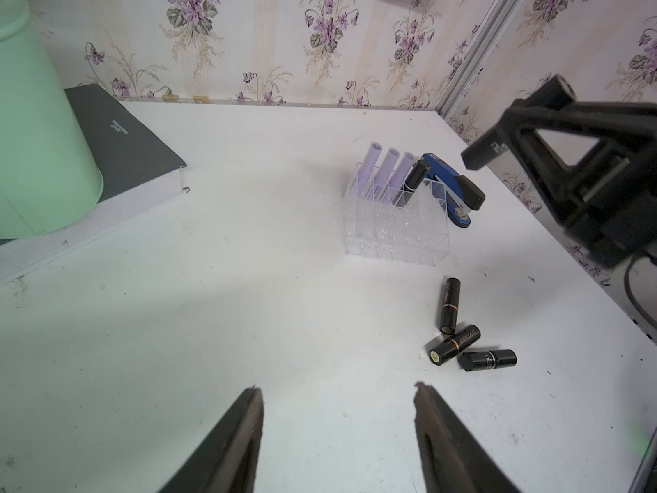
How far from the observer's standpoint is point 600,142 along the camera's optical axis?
0.149m

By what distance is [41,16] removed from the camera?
357 millimetres

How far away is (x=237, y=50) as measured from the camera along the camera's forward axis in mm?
478

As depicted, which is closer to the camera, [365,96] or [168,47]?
[168,47]

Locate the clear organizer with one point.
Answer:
(396, 231)

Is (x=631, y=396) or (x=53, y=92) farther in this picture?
(x=631, y=396)

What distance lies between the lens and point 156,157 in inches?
12.75

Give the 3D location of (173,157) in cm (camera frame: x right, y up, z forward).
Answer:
(-18.0, 9.8, 33.2)

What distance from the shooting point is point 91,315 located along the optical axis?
259mm

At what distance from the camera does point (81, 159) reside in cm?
24.7

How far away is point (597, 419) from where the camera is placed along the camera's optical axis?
1.151 feet

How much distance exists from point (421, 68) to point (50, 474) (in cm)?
86.4

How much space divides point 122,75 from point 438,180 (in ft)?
1.806

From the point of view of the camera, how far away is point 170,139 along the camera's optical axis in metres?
0.403

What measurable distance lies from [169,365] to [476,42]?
0.902 meters

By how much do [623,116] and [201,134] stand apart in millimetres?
463

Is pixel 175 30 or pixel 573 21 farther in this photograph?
pixel 573 21

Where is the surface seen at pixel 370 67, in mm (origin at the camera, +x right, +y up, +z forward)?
(98, 383, 622)
